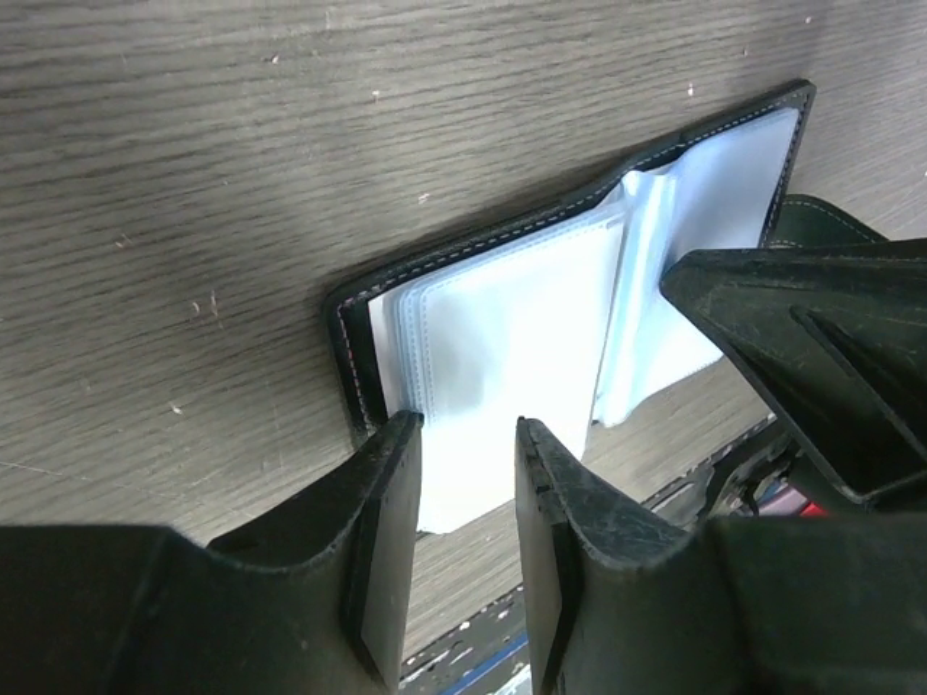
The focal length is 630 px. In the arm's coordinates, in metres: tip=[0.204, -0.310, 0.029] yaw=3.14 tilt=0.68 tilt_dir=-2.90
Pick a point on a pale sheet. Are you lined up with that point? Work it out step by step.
Pale sheet: pixel (462, 494)
Going straight down, the gripper lands at: (448, 411)
Gap right in the image ≈ 0.004 m
Gap up in the image ≈ -0.037 m
Image right, in the arm's axes = (cos(yaw), sin(yaw)) = (cos(3.14), sin(3.14)) = (-1.000, 0.002)
Image up, in the arm's axes = (-sin(yaw), cos(yaw)) = (-0.002, -1.000)
Move = gap right × image right + gap up × image up = 0.004 × (-1.000, 0.002) + (-0.037) × (-0.002, -1.000) = (-0.004, 0.037) m
Goal = tip + move = (0.204, -0.310) + (-0.004, 0.037) = (0.200, -0.273) m
Distance to move = √((-0.004)² + 0.037²) = 0.037 m
Lined up (within 0.02 m)? 0.037 ≥ 0.02, so no
